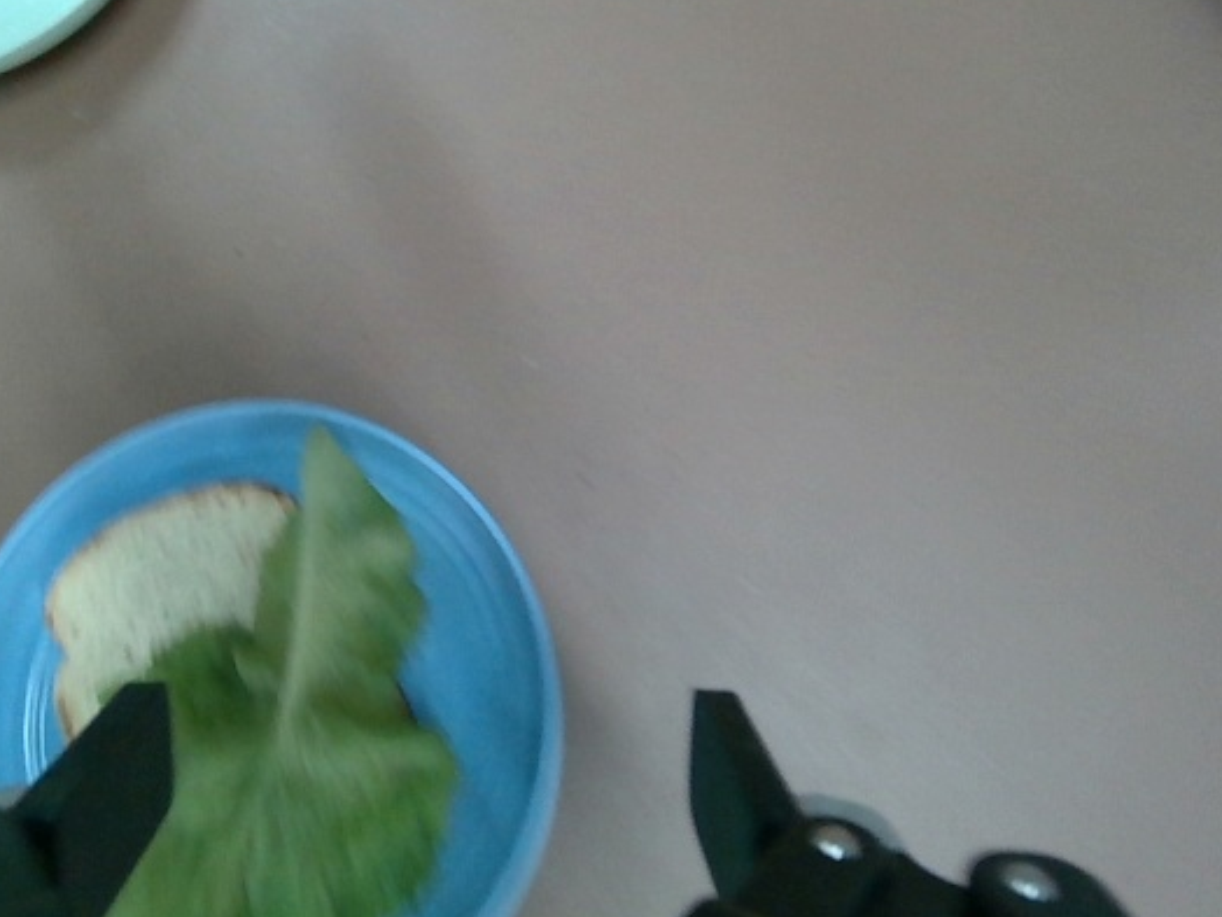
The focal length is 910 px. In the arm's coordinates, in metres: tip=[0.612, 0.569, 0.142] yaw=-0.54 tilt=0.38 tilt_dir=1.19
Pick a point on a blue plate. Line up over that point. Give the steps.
Blue plate: pixel (479, 677)
Spot straight below the gripper: (487, 676)
Gap right in the image ≈ -0.003 m
Gap up in the image ≈ -0.001 m
Image right, in the arm's axes = (cos(yaw), sin(yaw)) = (cos(-0.54), sin(-0.54)) = (0.858, -0.514)
Image up, in the arm's axes = (-sin(yaw), cos(yaw)) = (0.514, 0.858)
Move = gap right · image right + gap up · image up = -0.003 · (0.858, -0.514) + (-0.001) · (0.514, 0.858) = (-0.003, 0.001) m
Goal = tip + move = (0.612, 0.569) + (-0.003, 0.001) = (0.609, 0.570) m
Length of the move = √((-0.003)² + 0.001²) = 0.003 m
Already lined up (within 0.02 m)? 0.003 < 0.02, so yes
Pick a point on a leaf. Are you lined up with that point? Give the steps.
Leaf: pixel (302, 829)
Spot straight below the gripper: (487, 676)
Gap right in the image ≈ -0.054 m
Gap up in the image ≈ -0.042 m
Image right, in the arm's axes = (cos(yaw), sin(yaw)) = (cos(-0.54), sin(-0.54)) = (0.858, -0.514)
Image up, in the arm's axes = (-sin(yaw), cos(yaw)) = (0.514, 0.858)
Move = gap right · image right + gap up · image up = -0.054 · (0.858, -0.514) + (-0.042) · (0.514, 0.858) = (-0.068, -0.008) m
Goal = tip + move = (0.612, 0.569) + (-0.068, -0.008) = (0.544, 0.561) m
Length of the move = √((-0.068)² + (-0.008)²) = 0.068 m
Lined up (within 0.02 m)? 0.068 ≥ 0.02, so no
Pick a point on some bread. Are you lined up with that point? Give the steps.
Bread: pixel (169, 572)
Spot straight below the gripper: (487, 676)
Gap right in the image ≈ -0.103 m
Gap up in the image ≈ 0.034 m
Image right, in the arm's axes = (cos(yaw), sin(yaw)) = (cos(-0.54), sin(-0.54)) = (0.858, -0.514)
Image up, in the arm's axes = (-sin(yaw), cos(yaw)) = (0.514, 0.858)
Move = gap right · image right + gap up · image up = -0.103 · (0.858, -0.514) + 0.034 · (0.514, 0.858) = (-0.071, 0.082) m
Goal = tip + move = (0.612, 0.569) + (-0.071, 0.082) = (0.541, 0.651) m
Length of the move = √((-0.071)² + 0.082²) = 0.108 m
Lined up (within 0.02 m)? 0.108 ≥ 0.02, so no
